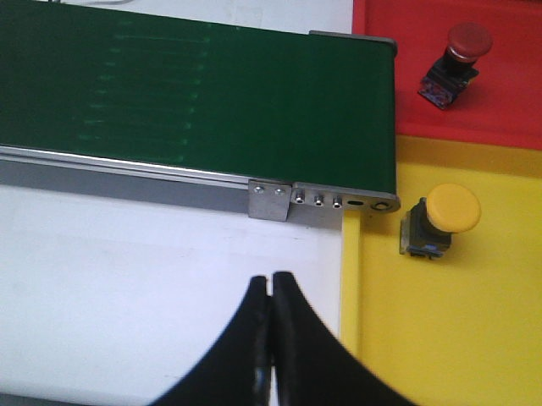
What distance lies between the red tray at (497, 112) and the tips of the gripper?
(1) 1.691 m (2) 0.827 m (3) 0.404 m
(3)
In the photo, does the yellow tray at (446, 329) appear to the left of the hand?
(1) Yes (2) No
(2)
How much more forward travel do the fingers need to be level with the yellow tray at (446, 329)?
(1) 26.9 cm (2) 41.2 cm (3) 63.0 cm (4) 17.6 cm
(4)
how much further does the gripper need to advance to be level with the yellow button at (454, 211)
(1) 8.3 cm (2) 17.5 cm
(2)
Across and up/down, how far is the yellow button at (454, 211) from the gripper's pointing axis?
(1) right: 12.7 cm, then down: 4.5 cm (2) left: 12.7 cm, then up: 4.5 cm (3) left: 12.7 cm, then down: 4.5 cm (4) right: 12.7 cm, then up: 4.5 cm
(1)
